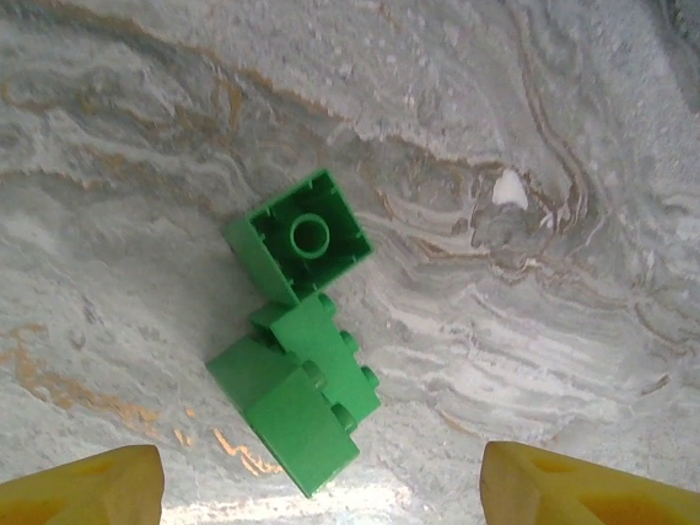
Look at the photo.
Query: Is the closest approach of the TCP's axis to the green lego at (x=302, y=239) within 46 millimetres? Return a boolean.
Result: True
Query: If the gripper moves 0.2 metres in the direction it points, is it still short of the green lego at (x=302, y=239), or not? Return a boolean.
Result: False
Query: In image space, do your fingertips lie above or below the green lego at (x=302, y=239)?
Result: Below
